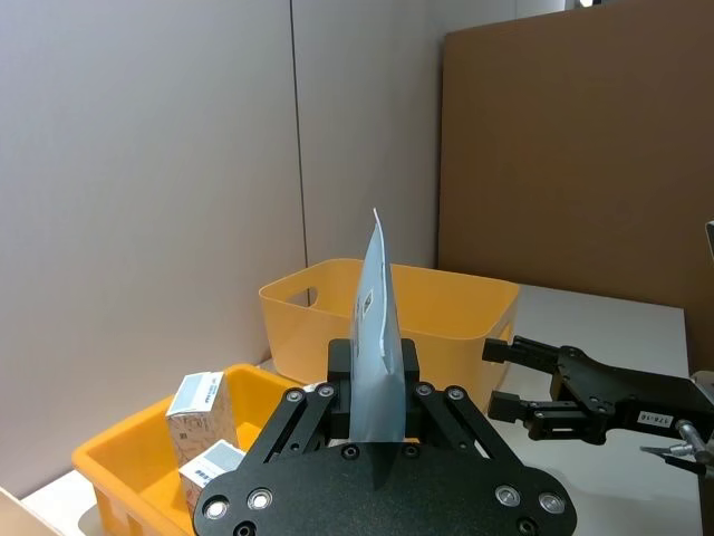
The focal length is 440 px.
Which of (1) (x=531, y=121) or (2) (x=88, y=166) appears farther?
(1) (x=531, y=121)

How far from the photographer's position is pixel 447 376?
44.0cm

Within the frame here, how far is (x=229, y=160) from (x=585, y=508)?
510mm

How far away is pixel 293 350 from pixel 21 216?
309 millimetres

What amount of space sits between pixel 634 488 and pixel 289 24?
649mm

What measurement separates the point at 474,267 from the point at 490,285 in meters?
0.433

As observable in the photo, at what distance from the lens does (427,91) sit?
35.78 inches

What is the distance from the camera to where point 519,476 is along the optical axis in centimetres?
12.8

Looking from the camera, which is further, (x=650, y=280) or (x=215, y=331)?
(x=650, y=280)

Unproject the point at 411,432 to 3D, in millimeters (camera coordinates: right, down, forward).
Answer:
(20, 60, 161)

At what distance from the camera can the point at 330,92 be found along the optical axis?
2.172 ft

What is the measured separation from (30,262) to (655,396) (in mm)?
496

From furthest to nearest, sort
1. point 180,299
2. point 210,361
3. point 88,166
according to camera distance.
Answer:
point 210,361
point 180,299
point 88,166

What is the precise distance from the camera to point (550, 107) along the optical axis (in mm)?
814

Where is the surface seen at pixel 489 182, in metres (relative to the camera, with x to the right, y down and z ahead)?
(0.281, -0.184, 0.925)

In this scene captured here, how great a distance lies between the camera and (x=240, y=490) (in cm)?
12.3

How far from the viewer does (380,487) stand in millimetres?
123

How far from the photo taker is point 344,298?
709 millimetres

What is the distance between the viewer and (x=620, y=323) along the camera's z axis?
0.733 m

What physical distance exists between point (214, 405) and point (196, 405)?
0.015m

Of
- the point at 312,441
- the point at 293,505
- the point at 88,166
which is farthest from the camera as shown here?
the point at 88,166

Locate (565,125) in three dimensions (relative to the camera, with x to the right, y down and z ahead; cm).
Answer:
(38.7, -26.7, 80.7)

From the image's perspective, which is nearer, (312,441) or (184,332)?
(312,441)
